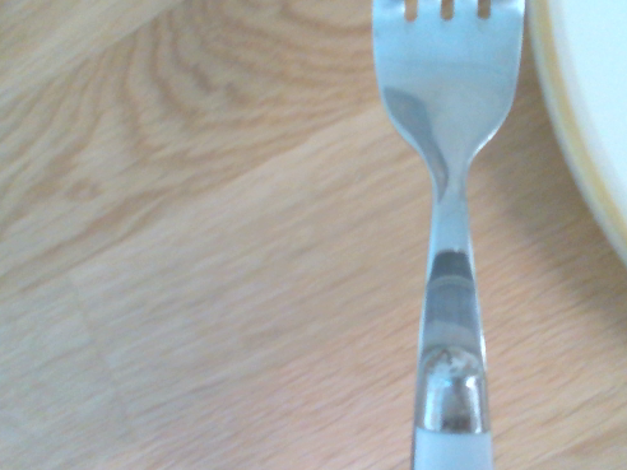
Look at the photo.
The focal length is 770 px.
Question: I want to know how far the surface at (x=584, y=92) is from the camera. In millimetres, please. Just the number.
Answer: 178

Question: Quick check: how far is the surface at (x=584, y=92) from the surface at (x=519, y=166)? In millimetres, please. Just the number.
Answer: 30

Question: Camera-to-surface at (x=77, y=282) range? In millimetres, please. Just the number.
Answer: 216

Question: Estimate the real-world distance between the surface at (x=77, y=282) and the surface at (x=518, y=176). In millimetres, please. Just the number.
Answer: 124

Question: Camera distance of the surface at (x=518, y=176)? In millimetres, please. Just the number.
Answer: 203

